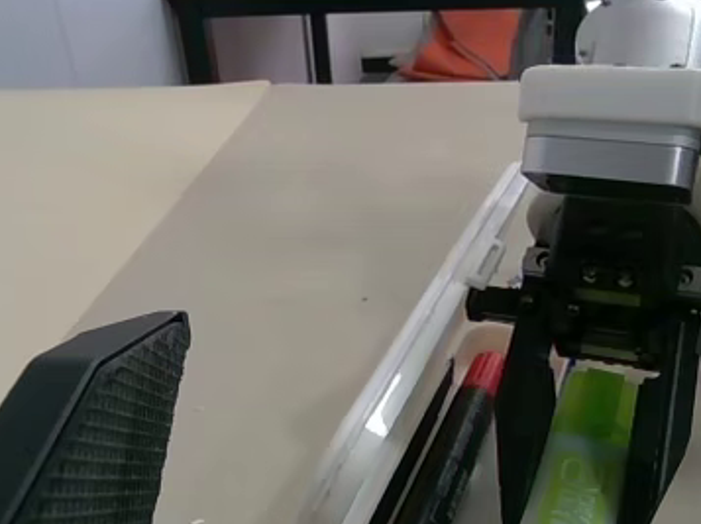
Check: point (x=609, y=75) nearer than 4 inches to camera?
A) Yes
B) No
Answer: B
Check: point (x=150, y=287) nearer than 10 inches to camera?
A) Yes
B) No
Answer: B
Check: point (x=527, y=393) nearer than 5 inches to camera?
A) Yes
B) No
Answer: B
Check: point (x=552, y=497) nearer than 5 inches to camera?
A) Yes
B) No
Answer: B
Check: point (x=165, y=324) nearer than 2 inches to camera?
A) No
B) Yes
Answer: A
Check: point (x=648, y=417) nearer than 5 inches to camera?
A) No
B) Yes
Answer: A
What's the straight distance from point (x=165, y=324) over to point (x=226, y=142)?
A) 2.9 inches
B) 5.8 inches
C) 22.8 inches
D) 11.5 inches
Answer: C
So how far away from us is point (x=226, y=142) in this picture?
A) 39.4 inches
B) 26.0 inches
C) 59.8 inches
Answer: B
